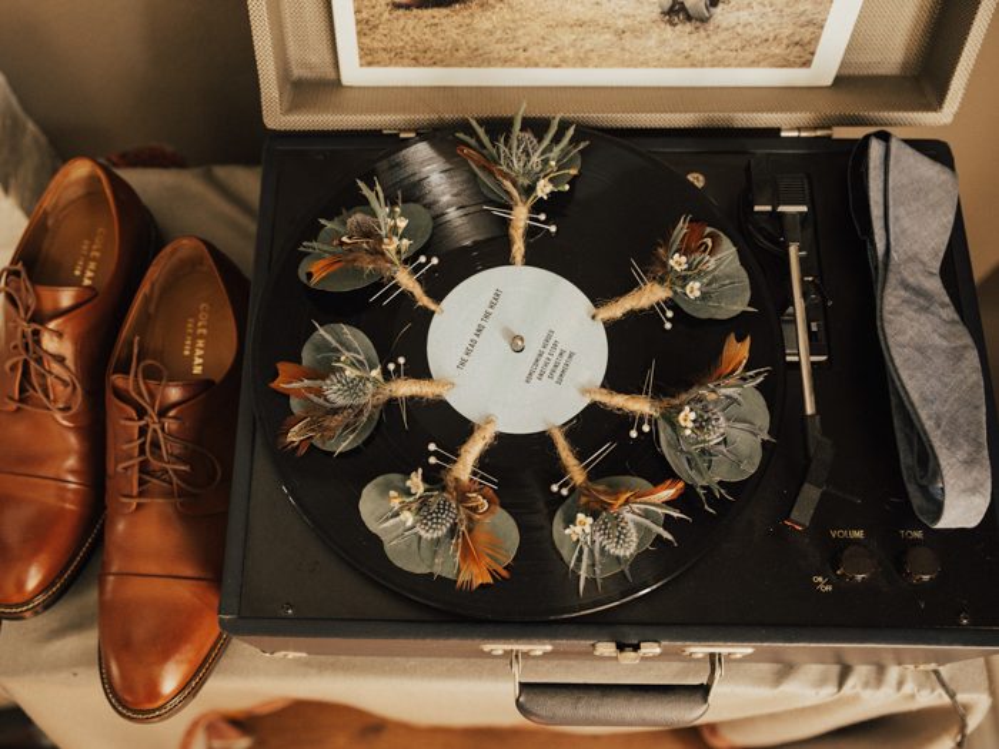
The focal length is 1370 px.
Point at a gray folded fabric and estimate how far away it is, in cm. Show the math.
Location: (926, 337)
Endpoints: (892, 137), (955, 525)
Size in pixels = √((955 - 892)² + (525 - 137)²) = 393 px
Actual size ≈ 21.9 cm
Depth = focal length · actual size / size in pixels = 1370 · 21.9 / 393 = 76.3 cm
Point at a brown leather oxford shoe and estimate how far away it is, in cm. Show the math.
Location: (167, 481)
Endpoints: (146, 716), (189, 237)
Size in pixels = √((189 - 146)² + (716 - 237)²) = 481 px
Actual size ≈ 29.1 cm
Depth = focal length · actual size / size in pixels = 1370 · 29.1 / 481 = 82.9 cm
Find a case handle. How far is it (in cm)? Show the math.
Location: (614, 702)
Endpoints: (517, 702), (708, 699)
Size in pixels = √((708 - 517)² + (702 - 699)²) = 191 px
Actual size ≈ 11.2 cm
Depth = focal length · actual size / size in pixels = 1370 · 11.2 / 191 = 80.3 cm
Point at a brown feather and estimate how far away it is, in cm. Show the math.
Location: (350, 261)
Endpoints: (308, 270), (384, 254)
Size in pixels = √((384 - 308)² + (270 - 254)²) = 78 px
Actual size ≈ 4.3 cm
Depth = focal length · actual size / size in pixels = 1370 · 4.3 / 78 = 75.5 cm
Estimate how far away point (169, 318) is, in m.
0.889
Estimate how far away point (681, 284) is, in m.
0.762
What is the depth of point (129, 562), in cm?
82.4
